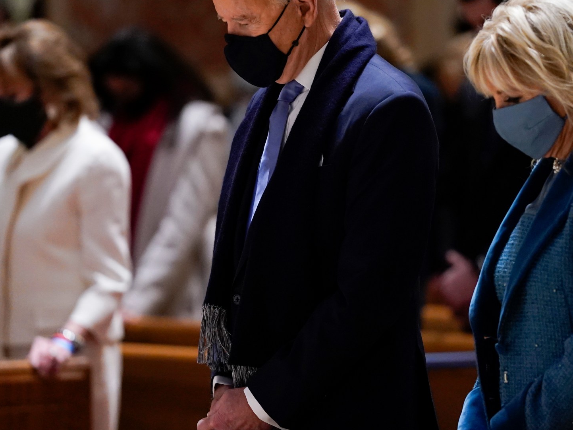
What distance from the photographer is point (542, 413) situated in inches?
170

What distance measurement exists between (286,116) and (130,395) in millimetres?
3521

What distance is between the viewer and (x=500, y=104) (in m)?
4.62

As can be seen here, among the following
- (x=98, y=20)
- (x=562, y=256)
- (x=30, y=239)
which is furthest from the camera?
(x=98, y=20)

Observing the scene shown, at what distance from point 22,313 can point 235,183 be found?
8.90 feet

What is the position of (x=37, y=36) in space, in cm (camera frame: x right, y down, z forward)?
(-79, -57, 769)

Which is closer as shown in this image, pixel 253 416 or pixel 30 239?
pixel 253 416

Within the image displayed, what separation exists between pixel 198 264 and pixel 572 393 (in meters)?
6.51

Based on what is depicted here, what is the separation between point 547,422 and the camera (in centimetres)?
431

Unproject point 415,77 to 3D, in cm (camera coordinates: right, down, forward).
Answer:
(49, -52, 916)

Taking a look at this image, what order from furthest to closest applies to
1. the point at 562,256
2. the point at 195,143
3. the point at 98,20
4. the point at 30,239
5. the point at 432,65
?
the point at 98,20 > the point at 432,65 > the point at 195,143 > the point at 30,239 > the point at 562,256

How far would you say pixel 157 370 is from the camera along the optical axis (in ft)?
26.6

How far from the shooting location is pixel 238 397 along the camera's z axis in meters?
4.65

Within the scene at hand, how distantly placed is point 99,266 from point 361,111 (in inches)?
113

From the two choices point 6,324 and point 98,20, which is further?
point 98,20

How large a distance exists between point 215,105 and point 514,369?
6.55m

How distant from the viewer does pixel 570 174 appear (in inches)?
177

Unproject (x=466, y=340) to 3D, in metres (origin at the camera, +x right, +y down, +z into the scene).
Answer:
(0.62, 0.43, 8.29)

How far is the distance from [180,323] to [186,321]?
0.05 m

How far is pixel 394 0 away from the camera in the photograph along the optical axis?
1588 cm

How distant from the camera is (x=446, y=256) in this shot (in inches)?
375

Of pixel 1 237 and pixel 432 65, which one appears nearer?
pixel 1 237

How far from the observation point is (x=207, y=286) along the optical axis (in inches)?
199
